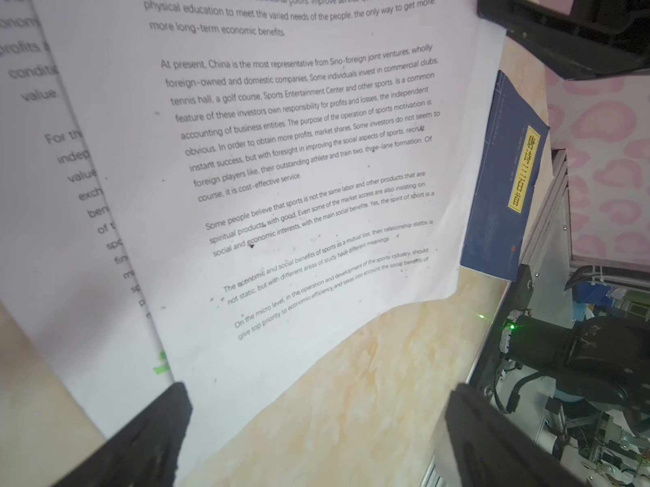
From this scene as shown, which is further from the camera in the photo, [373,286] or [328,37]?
[373,286]

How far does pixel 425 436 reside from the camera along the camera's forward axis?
30.6 cm

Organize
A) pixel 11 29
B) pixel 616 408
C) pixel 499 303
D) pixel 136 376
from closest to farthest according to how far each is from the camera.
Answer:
1. pixel 11 29
2. pixel 136 376
3. pixel 616 408
4. pixel 499 303

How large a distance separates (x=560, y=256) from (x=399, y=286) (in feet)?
1.737

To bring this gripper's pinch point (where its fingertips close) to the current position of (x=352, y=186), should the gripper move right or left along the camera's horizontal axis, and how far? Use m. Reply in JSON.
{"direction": "right", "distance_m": 0.021}

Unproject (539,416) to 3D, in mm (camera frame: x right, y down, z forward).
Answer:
(507, 383, 659)

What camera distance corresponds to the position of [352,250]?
0.624ft

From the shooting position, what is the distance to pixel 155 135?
0.109 metres

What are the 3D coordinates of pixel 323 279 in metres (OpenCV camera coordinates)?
(-0.001, 0.022, 0.177)

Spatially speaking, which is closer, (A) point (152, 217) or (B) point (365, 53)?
(A) point (152, 217)

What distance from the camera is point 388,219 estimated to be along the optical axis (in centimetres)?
20.7

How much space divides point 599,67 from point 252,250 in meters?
0.204

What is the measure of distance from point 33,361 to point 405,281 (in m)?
0.223

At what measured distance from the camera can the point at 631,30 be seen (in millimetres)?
129

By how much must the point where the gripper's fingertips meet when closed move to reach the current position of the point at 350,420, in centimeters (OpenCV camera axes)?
(2.4, 8.1, 12.4)

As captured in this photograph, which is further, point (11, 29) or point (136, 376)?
point (136, 376)

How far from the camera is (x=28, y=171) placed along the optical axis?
88 mm

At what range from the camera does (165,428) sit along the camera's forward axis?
79 millimetres

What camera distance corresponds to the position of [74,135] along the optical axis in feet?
0.308

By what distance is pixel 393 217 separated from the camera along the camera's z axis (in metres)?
0.211

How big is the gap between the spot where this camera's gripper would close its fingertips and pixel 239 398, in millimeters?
78

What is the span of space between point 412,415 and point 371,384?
9.2 centimetres

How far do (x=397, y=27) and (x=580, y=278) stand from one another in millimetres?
712

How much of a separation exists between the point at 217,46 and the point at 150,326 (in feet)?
0.389

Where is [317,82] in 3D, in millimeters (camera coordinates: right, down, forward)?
(-5, -84, 152)

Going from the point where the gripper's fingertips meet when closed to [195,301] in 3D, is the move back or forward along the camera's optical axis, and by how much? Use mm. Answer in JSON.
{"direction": "forward", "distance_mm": 34}

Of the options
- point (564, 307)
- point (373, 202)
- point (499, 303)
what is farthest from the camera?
point (564, 307)
